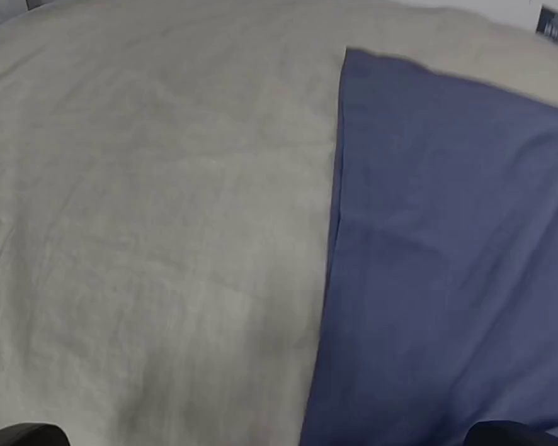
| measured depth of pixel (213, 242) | 22.0 cm |
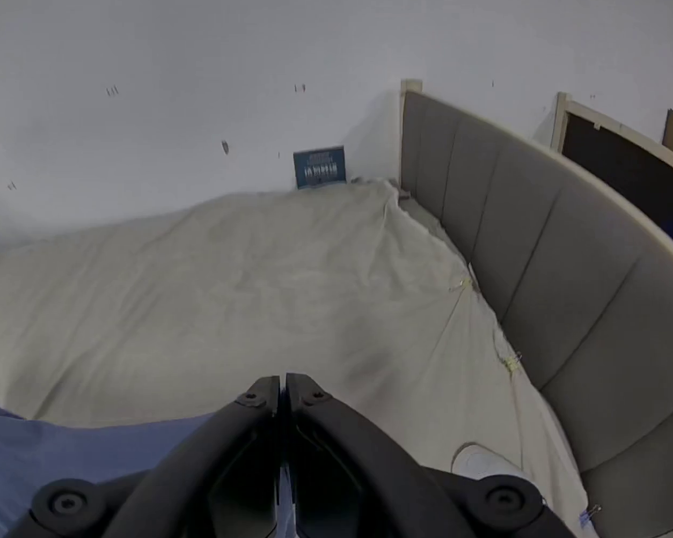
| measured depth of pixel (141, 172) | 88.1 cm |
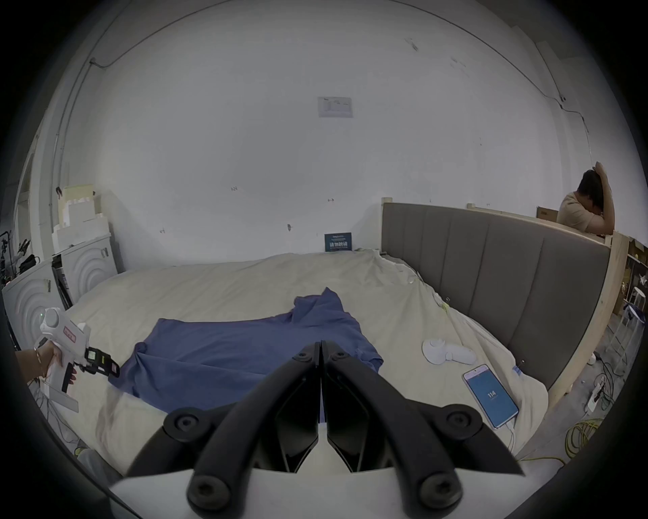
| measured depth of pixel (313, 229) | 121.0 cm |
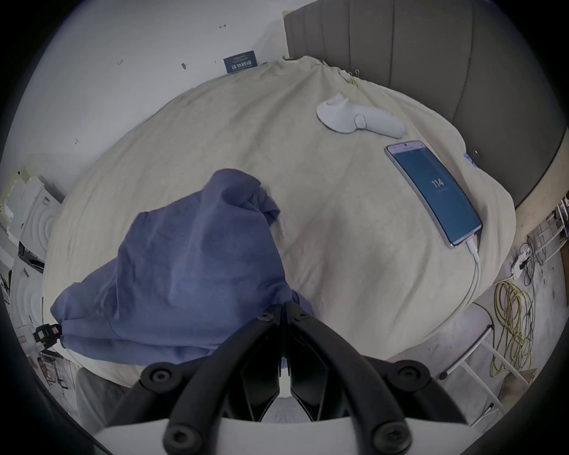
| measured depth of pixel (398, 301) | 11.4 cm |
